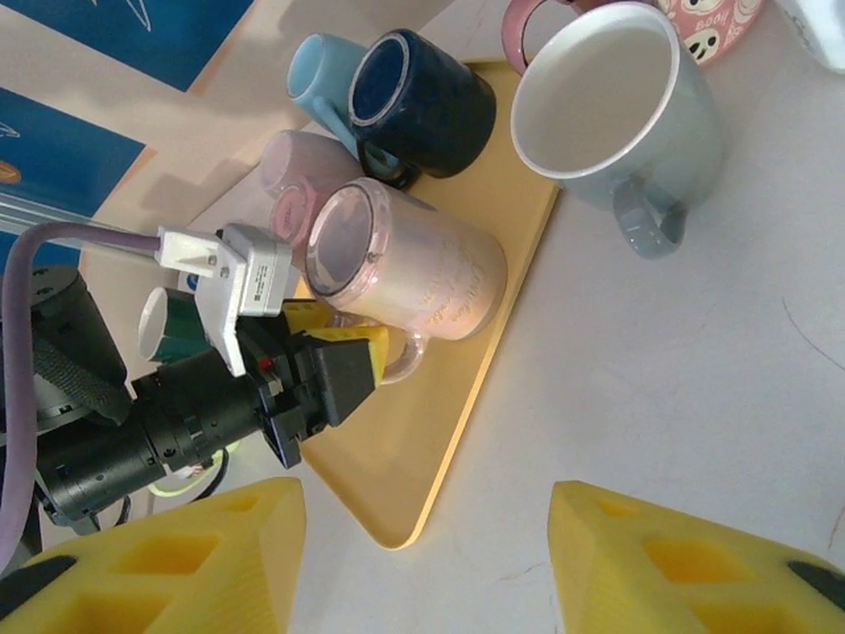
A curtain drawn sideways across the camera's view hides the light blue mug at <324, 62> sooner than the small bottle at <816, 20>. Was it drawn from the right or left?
Left.
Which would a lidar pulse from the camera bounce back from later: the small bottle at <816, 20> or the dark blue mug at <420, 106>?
The dark blue mug.
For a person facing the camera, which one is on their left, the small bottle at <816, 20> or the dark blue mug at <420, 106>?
The small bottle.
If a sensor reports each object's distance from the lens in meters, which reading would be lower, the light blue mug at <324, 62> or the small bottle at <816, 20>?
The small bottle.
